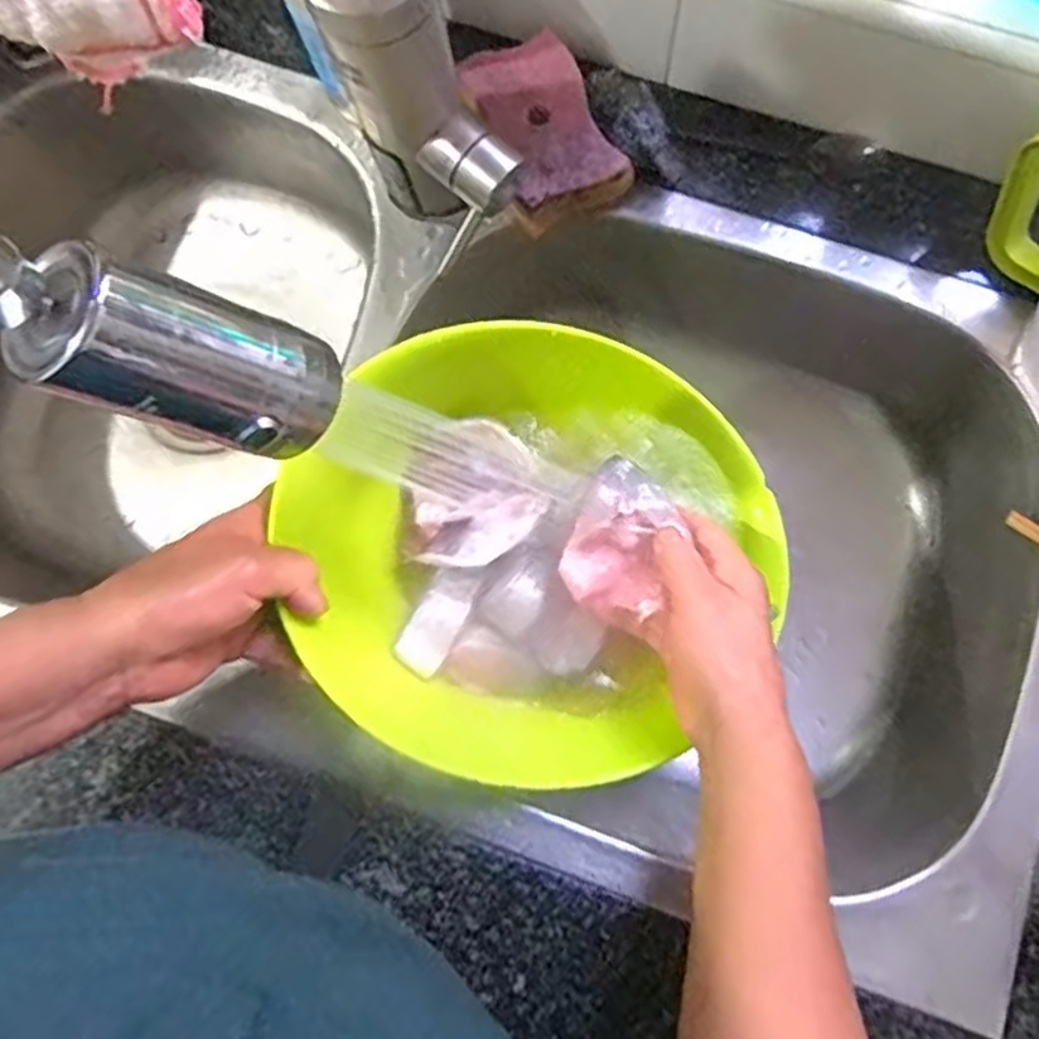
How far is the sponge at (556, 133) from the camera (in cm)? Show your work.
Endpoints: (519, 44), (589, 211)
Physical size ≈ 11.4 cm
Apparent size = √((589 − 519)² + (211 − 44)²) = 181 px
Focal length ≈ 840 px
Distance = focal length × physical size ÷ apparent size = 840 × 11.4 ÷ 181 = 52.9 cm
